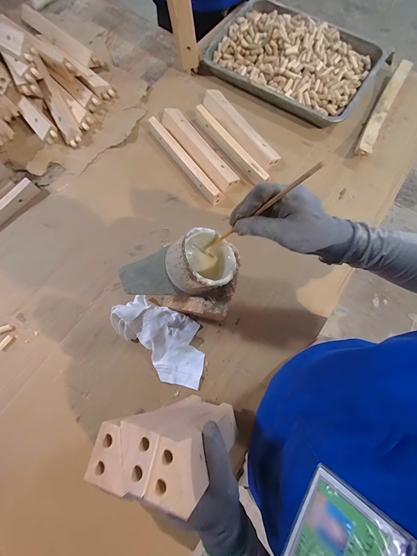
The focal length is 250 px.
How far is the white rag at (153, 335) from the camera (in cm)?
45.5
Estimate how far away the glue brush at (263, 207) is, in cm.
29.4
